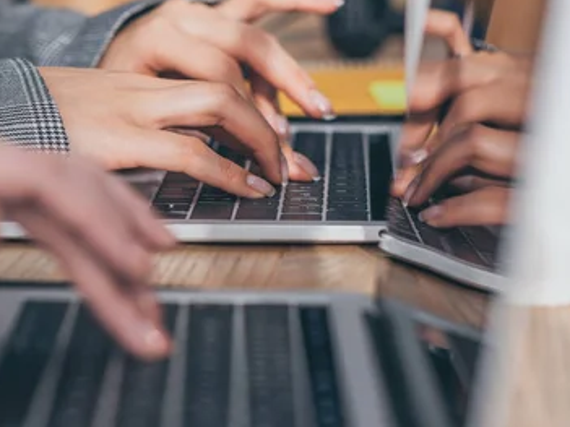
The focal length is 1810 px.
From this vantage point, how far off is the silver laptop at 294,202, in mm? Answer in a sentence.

The camera's distance to the silver laptop at 294,202 comes out to 776 millimeters.

